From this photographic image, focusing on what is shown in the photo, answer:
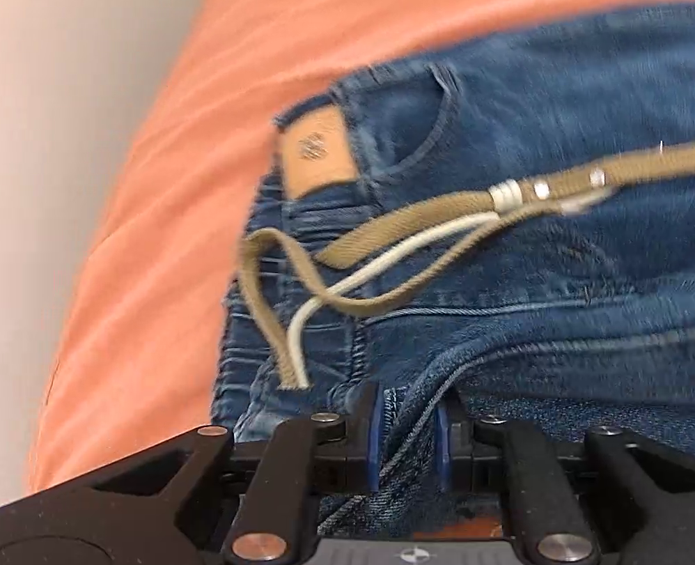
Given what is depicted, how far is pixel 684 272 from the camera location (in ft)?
0.607

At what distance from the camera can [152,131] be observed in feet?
1.528

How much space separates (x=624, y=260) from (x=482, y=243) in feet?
0.217

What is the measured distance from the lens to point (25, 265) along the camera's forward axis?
28.90 inches

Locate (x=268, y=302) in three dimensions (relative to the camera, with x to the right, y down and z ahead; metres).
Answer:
(-0.043, 0.011, 0.279)

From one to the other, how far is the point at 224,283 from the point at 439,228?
14.5 centimetres

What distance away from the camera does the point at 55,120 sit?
0.809 meters

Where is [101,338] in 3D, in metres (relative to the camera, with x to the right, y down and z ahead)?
(-0.178, 0.041, 0.343)

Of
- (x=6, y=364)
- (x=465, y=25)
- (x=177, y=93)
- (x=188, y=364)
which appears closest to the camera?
(x=188, y=364)

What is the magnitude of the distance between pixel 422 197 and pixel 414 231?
0.023m

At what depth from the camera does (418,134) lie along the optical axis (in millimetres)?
293

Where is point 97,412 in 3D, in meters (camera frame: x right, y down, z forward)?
(-0.168, 0.086, 0.310)

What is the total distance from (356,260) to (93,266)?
0.250 m

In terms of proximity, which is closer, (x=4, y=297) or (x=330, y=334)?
(x=330, y=334)

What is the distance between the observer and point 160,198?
1.289 ft

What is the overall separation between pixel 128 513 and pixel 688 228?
8.65 inches

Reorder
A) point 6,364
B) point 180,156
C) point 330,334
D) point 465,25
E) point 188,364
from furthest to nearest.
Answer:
point 6,364 → point 180,156 → point 465,25 → point 188,364 → point 330,334

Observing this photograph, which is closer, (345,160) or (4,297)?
(345,160)

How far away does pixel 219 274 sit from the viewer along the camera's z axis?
0.327 meters

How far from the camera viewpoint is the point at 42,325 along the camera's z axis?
2.461ft

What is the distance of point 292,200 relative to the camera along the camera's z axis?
0.314m

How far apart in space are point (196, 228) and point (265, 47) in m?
0.206

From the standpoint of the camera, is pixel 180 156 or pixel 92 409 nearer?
pixel 92 409
